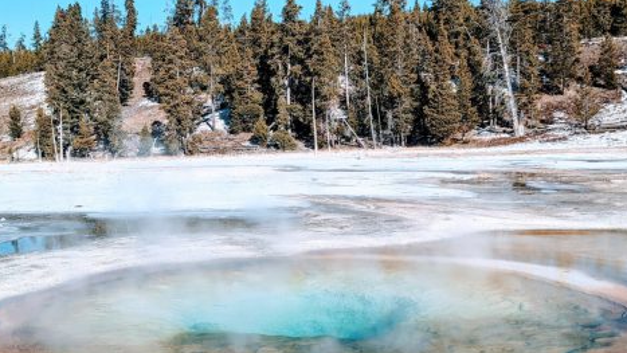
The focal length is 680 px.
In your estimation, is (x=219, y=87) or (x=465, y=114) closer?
(x=465, y=114)

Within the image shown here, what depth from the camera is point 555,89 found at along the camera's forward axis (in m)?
59.6

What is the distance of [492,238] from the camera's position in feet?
39.4

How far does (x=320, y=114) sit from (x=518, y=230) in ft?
141

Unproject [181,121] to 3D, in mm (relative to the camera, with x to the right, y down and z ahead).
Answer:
(-10464, -4382, 53644)

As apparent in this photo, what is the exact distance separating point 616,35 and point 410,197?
6482 cm

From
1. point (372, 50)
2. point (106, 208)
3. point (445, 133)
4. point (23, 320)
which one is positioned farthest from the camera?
point (372, 50)

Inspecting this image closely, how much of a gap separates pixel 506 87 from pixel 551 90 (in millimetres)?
8975

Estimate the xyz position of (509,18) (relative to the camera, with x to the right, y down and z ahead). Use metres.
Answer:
(14.72, -11.96, 54.01)

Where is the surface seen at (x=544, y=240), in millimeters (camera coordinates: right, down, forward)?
(3827, 1085, 11788)

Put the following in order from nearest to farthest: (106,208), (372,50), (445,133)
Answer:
(106,208)
(445,133)
(372,50)

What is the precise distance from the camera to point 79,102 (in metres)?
56.1

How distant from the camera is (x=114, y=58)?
2988 inches

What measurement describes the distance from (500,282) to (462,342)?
2582mm

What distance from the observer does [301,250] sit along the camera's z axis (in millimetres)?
10986

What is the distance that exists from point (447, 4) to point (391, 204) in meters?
57.4

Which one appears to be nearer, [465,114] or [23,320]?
[23,320]

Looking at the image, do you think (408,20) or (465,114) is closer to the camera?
(465,114)

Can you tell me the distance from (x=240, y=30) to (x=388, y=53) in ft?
92.5

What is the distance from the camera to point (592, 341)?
21.5 ft

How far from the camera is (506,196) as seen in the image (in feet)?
60.4

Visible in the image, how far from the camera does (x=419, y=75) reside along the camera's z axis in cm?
5645

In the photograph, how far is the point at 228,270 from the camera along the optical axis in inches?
378
